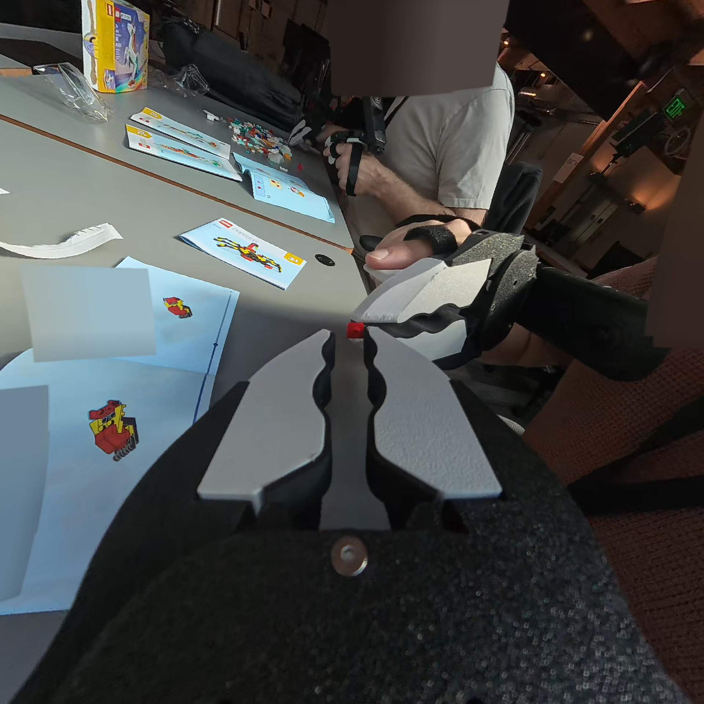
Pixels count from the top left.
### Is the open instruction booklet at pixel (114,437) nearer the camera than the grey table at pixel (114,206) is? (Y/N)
Y

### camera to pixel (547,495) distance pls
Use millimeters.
62mm

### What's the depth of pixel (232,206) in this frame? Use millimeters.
480mm

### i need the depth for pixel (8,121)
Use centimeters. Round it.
37cm

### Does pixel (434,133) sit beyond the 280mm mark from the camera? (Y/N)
Y

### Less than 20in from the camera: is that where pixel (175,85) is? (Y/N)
N

